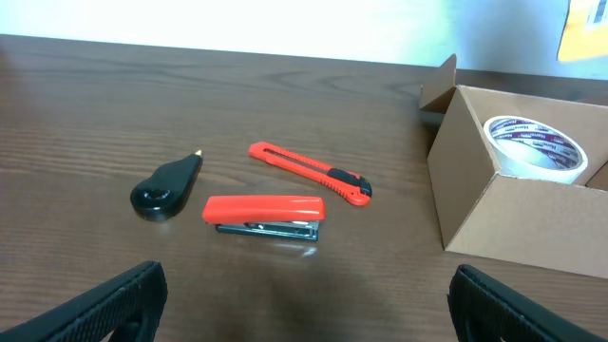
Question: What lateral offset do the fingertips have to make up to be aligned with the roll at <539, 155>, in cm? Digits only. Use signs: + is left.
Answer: -21.6

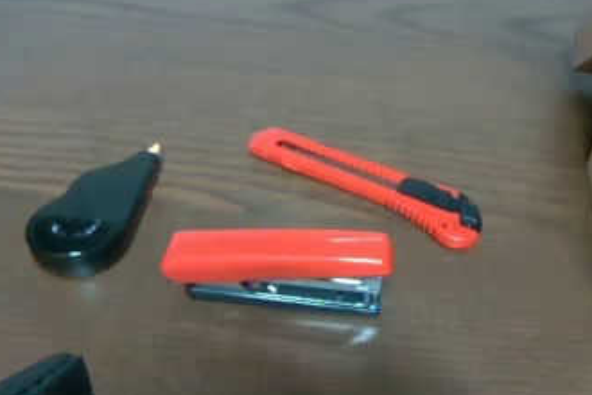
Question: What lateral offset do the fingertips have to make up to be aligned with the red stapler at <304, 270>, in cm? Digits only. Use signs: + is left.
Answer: 2.3

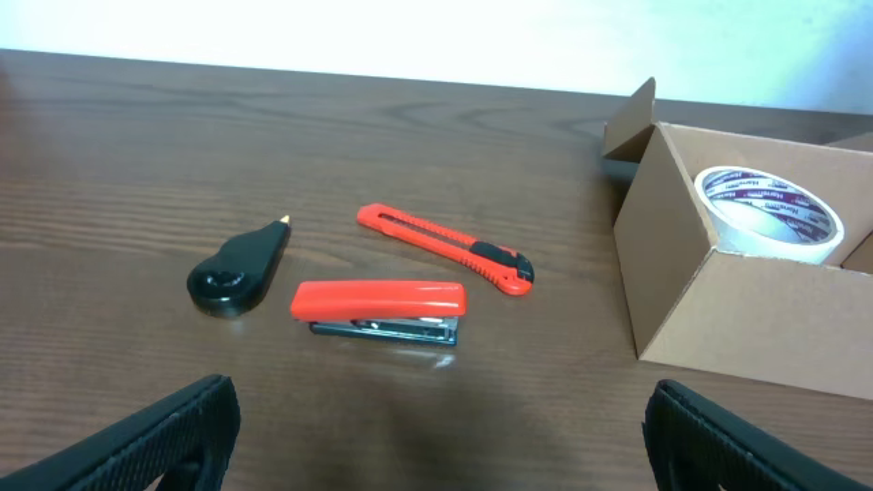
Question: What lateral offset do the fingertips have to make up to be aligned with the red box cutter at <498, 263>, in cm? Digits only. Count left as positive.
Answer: -4.2

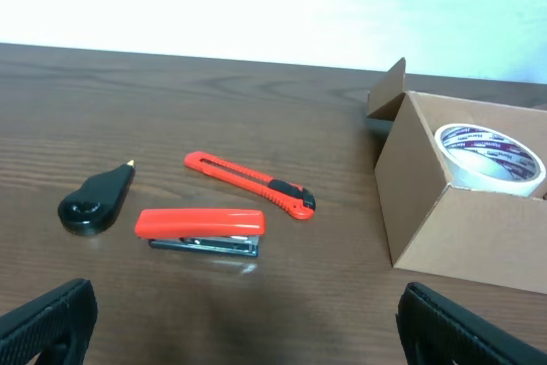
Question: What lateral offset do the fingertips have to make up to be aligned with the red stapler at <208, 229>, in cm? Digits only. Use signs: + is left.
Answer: 2.9

